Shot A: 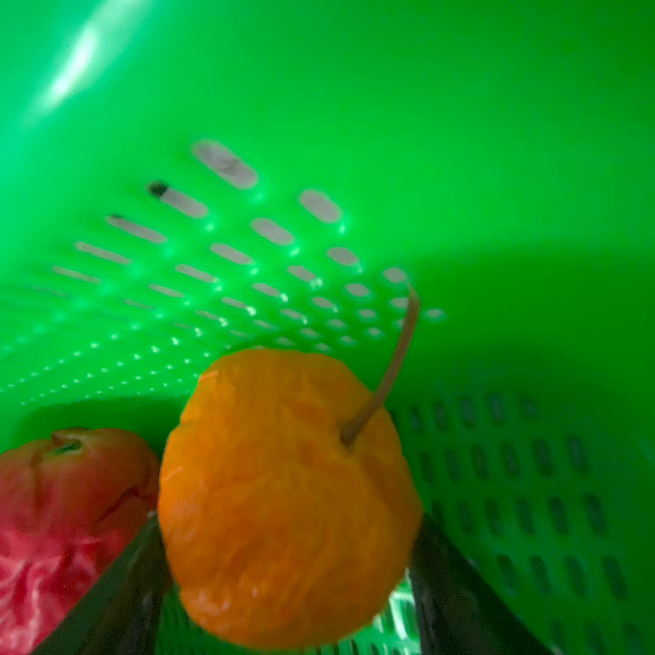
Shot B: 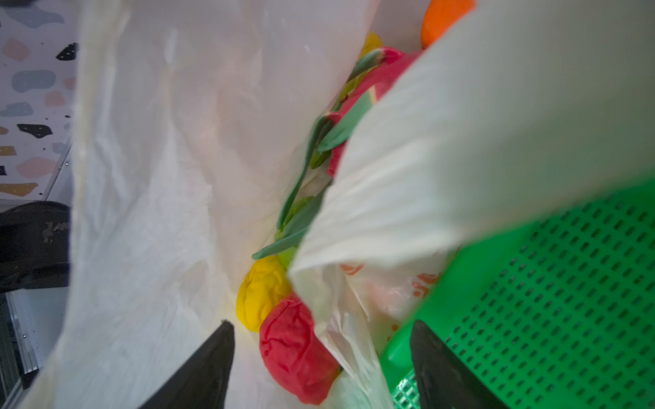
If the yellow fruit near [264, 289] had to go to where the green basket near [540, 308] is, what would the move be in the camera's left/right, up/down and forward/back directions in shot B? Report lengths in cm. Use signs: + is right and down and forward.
21.8, 0.6, -2.5
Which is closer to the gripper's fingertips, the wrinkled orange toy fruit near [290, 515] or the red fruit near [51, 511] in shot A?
wrinkled orange toy fruit
